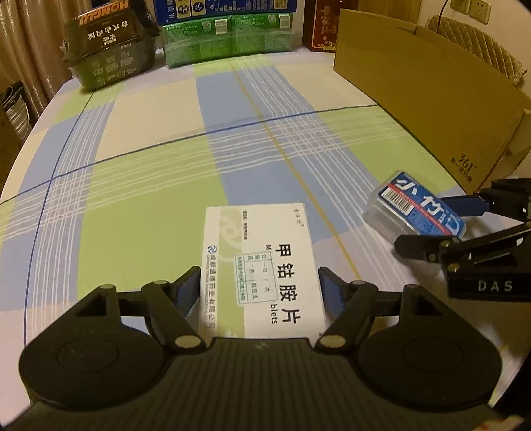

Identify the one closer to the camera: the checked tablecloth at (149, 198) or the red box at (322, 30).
checked tablecloth
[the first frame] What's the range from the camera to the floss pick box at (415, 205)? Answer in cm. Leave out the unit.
16.6
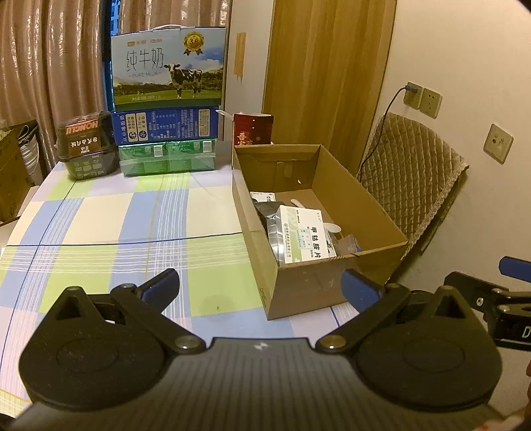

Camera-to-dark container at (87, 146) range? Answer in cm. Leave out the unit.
52.1
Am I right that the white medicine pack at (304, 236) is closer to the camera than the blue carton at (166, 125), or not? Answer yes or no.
yes
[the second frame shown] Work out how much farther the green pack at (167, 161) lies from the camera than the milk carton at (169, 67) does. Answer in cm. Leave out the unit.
14.6
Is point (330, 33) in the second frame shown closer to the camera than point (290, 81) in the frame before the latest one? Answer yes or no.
no
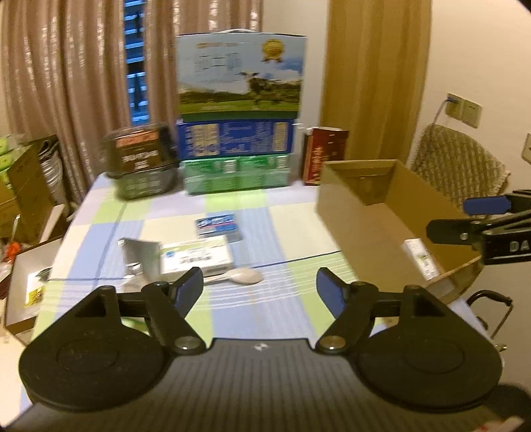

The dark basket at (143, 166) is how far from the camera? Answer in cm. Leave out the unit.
52.6
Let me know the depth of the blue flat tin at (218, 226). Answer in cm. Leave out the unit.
46.8
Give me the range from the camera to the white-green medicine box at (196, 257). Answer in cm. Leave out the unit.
40.8
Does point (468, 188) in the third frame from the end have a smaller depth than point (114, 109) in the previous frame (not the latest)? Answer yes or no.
yes
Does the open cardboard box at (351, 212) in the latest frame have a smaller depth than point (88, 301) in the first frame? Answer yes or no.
no
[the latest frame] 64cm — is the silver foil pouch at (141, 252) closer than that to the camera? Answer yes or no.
yes
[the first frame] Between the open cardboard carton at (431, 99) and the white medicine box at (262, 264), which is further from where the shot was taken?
open cardboard carton
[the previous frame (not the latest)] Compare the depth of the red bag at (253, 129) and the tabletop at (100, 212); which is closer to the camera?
tabletop
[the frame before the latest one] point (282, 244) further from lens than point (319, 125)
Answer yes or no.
no
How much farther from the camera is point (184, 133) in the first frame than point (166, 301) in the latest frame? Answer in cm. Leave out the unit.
18.9
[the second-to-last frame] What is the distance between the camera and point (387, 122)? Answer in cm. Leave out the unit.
79.9
